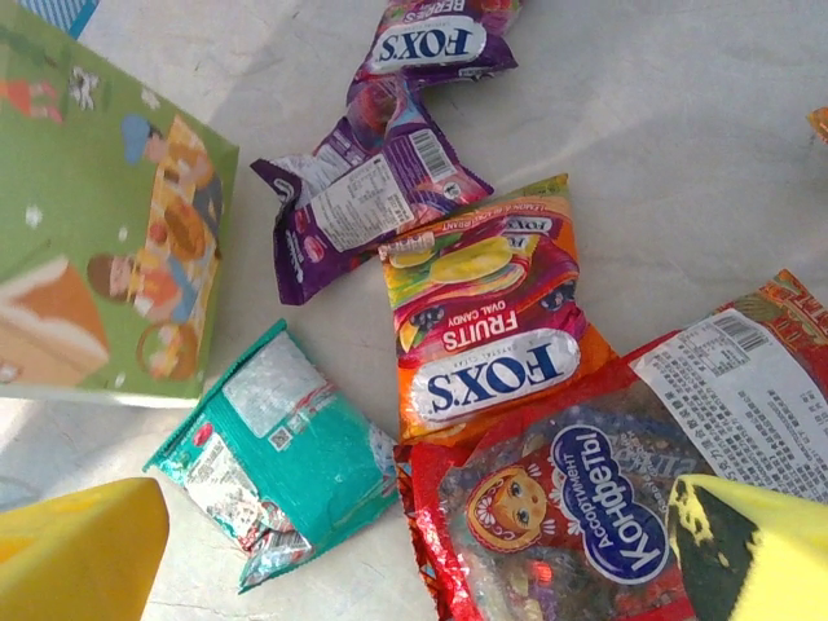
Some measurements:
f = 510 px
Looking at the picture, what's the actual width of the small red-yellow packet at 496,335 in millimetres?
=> 107 mm.
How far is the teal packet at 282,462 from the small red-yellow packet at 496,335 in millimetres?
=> 148 mm.
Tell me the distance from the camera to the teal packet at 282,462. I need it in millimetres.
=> 304 mm.
